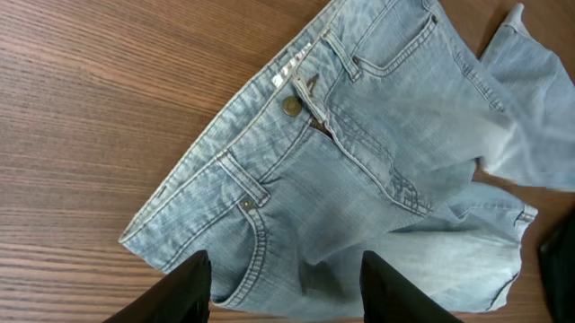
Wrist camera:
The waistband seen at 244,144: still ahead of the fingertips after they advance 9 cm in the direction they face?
yep
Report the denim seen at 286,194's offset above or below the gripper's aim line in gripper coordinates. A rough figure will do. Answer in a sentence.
It's 6 cm down in the gripper's frame.
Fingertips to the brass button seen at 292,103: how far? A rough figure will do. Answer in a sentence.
I'd put it at 17 cm.
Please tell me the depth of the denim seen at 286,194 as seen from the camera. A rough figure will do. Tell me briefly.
About 25 cm.
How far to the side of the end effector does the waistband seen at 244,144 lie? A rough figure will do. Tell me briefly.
4 cm left or so.
